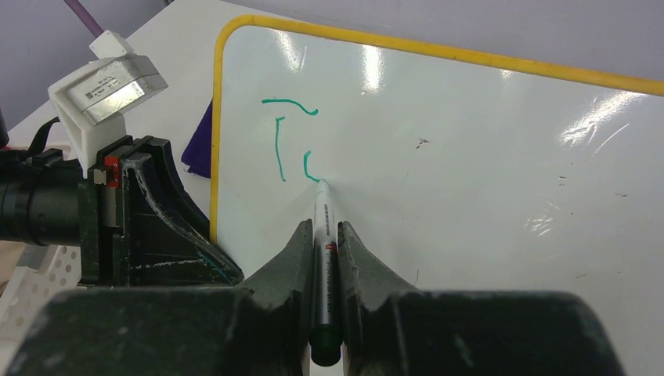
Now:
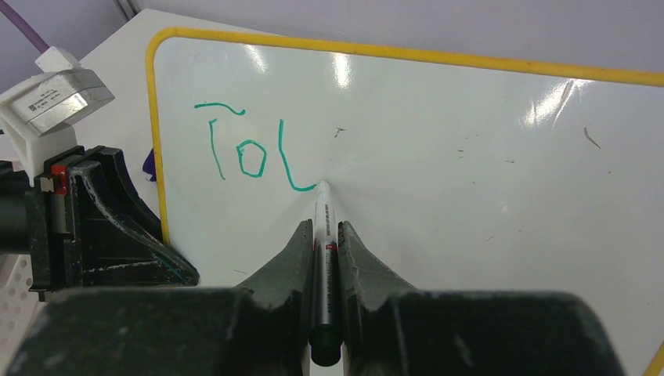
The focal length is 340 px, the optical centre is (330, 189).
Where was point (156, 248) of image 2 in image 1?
[203, 246]
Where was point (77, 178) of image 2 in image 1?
[129, 171]
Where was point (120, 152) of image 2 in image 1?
[168, 143]
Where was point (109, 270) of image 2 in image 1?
[155, 267]
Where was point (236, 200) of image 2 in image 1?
[295, 204]
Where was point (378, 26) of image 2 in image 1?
[429, 26]
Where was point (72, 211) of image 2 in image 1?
[125, 203]
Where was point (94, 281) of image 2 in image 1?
[140, 278]
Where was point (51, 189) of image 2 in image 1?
[104, 181]
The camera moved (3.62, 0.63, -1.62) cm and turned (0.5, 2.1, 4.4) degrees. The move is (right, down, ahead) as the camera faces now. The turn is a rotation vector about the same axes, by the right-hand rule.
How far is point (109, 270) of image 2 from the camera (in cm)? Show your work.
In image 1: (155, 267)
Lens distortion: small
Without the rotation = (155, 267) rotated by (-0.5, -2.1, -4.4) degrees = (145, 286)
Disparity in x = 145 - 109 = 36 px
Pixels from centre = 145 - 330 = -185 px
Depth = (focal length × move right - pixels from centre × move ahead) / disparity = (340 × 3.62 - (-185) × (-1.62)) / 36 = (1230.8 - 299.7) / 36 = 931.1 / 36 = 25.9 cm
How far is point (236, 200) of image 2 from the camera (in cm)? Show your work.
In image 1: (295, 204)
Lens distortion: small
Without the rotation = (295, 204) rotated by (-0.5, -2.1, -4.4) degrees = (284, 210)
Disparity in x = 284 - 236 = 48 px
Pixels from centre = 284 - 330 = -46 px
Depth = (focal length × move right - pixels from centre × move ahead) / disparity = (340 × 3.62 - (-46) × (-1.62)) / 48 = (1230.8 - 74.52) / 48 = 1156.28 / 48 = 24.1 cm
